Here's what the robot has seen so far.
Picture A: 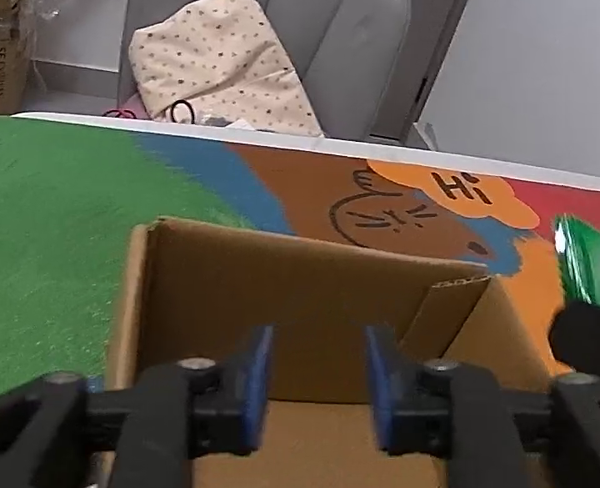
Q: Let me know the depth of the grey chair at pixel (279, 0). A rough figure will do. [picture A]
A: Maybe 1.03 m.
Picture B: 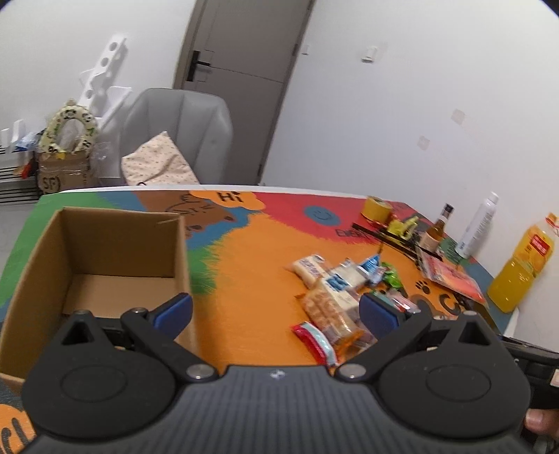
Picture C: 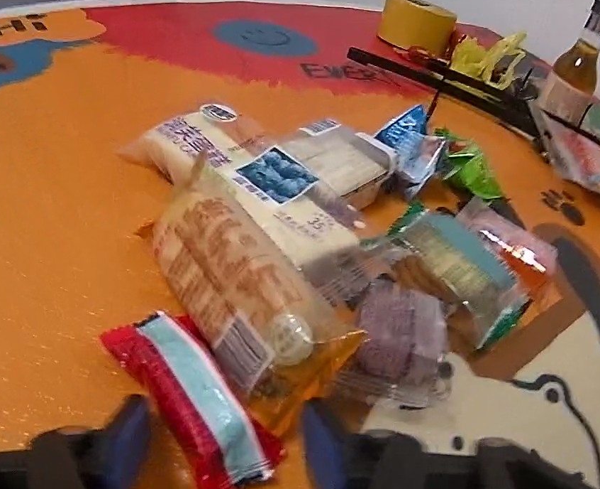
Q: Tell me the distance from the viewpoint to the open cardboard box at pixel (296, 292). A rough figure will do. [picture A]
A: 0.26 m.
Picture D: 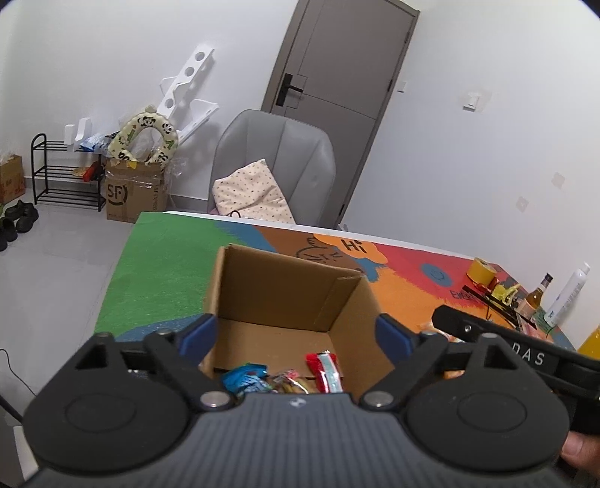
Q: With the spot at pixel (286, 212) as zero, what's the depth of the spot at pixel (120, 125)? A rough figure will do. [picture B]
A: The spot at pixel (120, 125) is 0.88 m farther back.
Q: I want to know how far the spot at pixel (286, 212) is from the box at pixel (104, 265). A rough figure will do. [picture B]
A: Around 0.40 m, point to point.
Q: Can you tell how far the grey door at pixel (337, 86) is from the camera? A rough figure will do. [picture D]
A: Looks like 1.72 m.
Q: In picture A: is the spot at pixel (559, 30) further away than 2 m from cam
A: No.
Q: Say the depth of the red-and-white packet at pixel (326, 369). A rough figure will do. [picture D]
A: 0.27 m or so.
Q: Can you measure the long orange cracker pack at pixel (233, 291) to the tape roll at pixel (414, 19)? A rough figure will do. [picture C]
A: 0.45 m
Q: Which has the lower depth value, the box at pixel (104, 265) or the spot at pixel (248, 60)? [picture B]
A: The box at pixel (104, 265), I think.
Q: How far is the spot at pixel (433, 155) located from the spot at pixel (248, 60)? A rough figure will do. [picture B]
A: ~1.50 m
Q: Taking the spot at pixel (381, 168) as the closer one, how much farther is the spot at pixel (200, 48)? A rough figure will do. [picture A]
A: 0.40 m, approximately.
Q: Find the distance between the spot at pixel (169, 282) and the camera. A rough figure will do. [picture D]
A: Close to 0.34 m.
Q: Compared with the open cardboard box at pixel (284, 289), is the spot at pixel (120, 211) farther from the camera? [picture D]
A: Yes.
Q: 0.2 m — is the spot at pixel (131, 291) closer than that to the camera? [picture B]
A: No.
